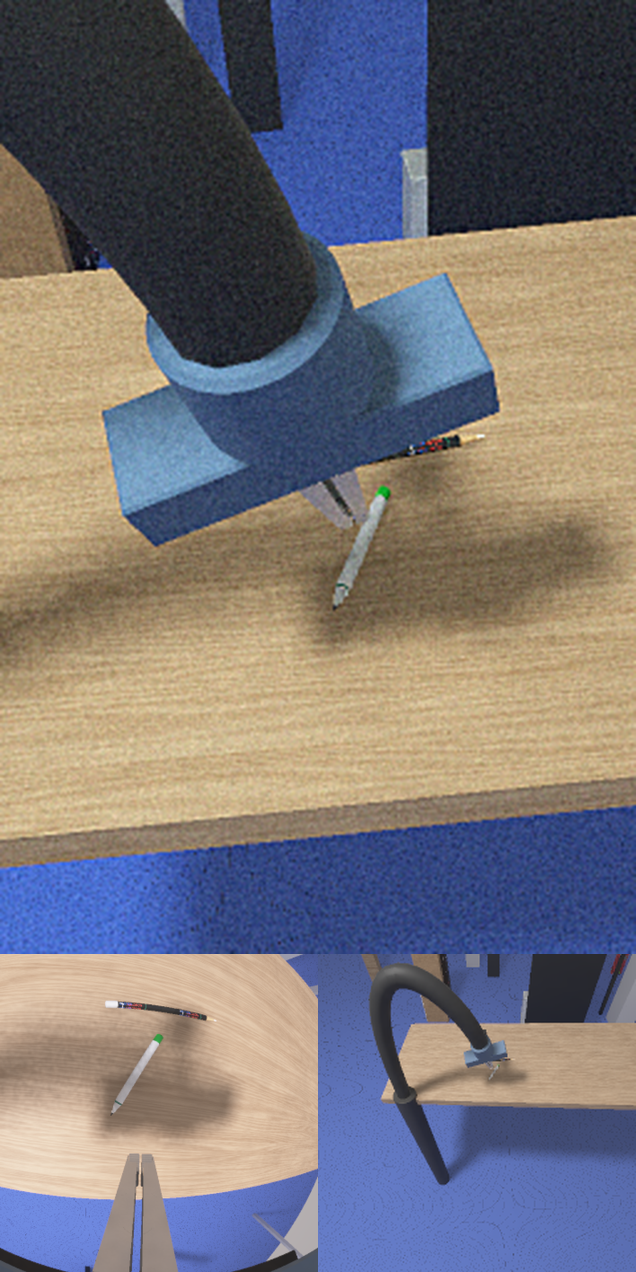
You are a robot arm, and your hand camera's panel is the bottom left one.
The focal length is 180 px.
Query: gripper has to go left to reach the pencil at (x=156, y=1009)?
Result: no
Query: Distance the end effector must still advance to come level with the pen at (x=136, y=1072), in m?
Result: 0.088 metres
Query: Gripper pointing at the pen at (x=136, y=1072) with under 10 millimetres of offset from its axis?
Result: no
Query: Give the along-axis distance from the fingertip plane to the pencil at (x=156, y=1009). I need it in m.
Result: 0.113 metres
